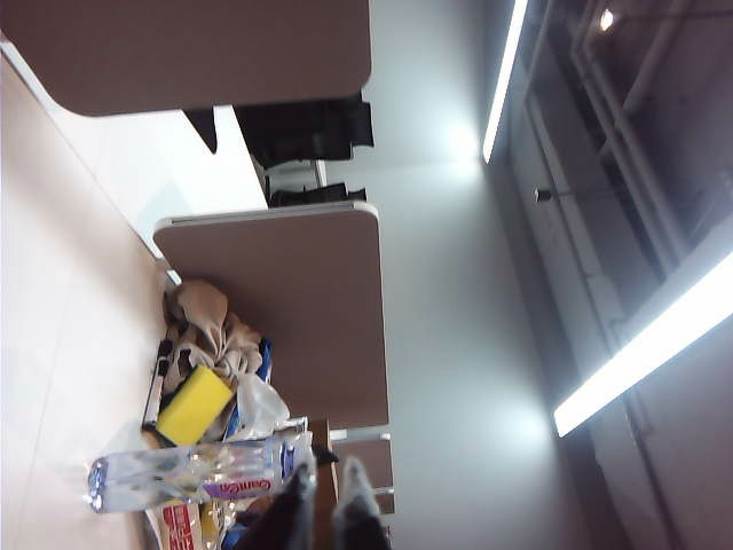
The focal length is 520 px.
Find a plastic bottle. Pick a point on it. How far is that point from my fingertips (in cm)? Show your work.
Where the fingertips would meet: pixel (325, 485), depth ≈ 9.5 cm
Plastic bottle: pixel (128, 481), depth ≈ 56.6 cm
Forward = object depth − fingertip depth = 56.6 − 9.5 = 47.1 cm
Right of the fingertips ≈ -25.9 cm
Down from the fingertips ≈ 18.4 cm
Total distance = √(forward² + right² + down²) = √(47.1² + (-25.9)² + 18.4²) = 56.8 cm
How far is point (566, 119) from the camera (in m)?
4.976
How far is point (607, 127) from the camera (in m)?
4.303
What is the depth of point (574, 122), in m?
4.967
